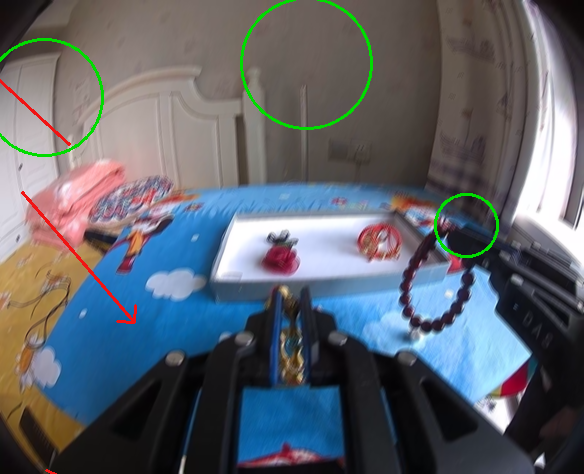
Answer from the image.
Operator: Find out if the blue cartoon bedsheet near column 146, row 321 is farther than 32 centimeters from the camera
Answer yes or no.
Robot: no
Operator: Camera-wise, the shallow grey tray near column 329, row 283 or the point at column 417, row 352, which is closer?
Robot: the point at column 417, row 352
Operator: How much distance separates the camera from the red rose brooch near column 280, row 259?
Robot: 26.9 centimeters
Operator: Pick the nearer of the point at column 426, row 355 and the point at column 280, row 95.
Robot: the point at column 426, row 355
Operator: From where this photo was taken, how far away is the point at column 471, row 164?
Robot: 48.9 centimeters
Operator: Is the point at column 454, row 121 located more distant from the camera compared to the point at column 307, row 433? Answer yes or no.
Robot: yes
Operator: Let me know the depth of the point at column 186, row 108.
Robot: 79.1 centimeters
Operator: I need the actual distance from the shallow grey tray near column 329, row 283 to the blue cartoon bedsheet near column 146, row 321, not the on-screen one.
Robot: 20.7 centimeters
